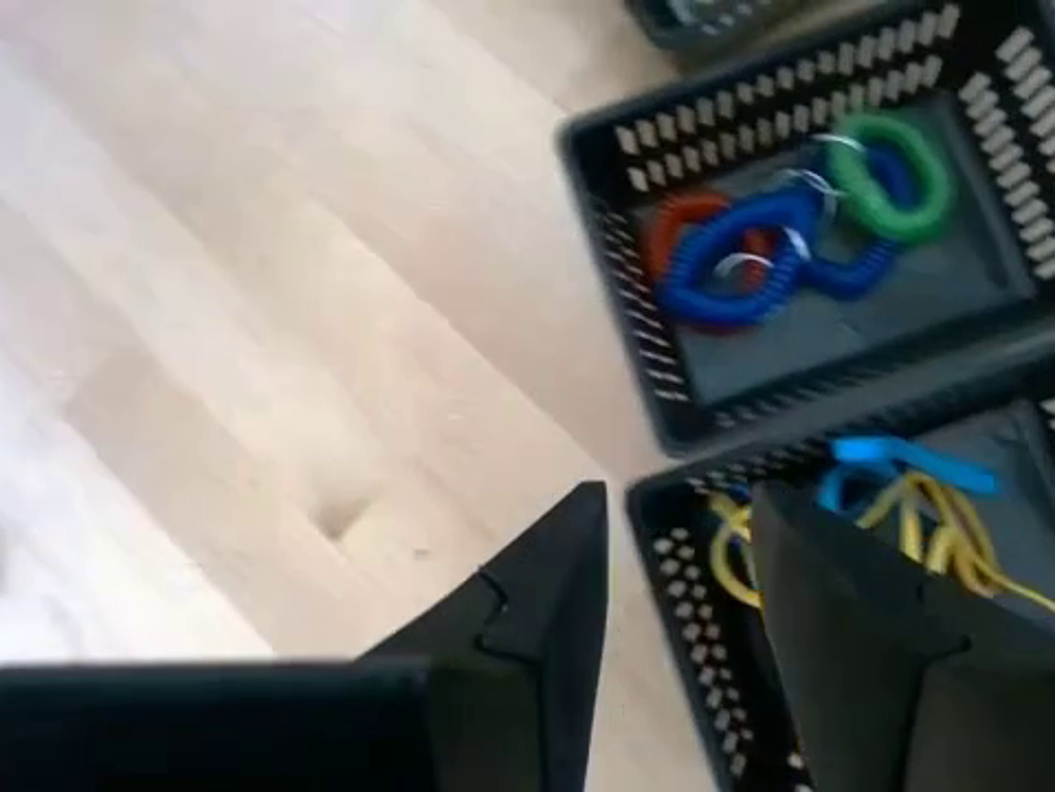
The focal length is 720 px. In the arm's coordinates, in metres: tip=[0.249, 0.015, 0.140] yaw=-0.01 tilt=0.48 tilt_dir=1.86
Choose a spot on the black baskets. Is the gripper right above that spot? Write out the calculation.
Black baskets: pixel (845, 243)
Spot straight below the gripper: (712, 487)
Offset right in the image ≈ 0.048 m
Offset up in the image ≈ 0.088 m
Image right, in the arm's axes = (cos(yaw), sin(yaw)) = (cos(-0.01), sin(-0.01)) = (1.000, -0.010)
Image up, in the arm's axes = (-sin(yaw), cos(yaw)) = (0.010, 1.000)
Move = offset right * image right + offset up * image up = 0.048 * (1.000, -0.010) + 0.088 * (0.010, 1.000) = (0.049, 0.088) m
Target = tip + move = (0.249, 0.015) + (0.049, 0.088) = (0.298, 0.103) m
Distance to move = sqrt(0.049^2 + 0.088^2) = 0.101 m
Lined up (within 0.02 m)? 0.101 >= 0.02, so no
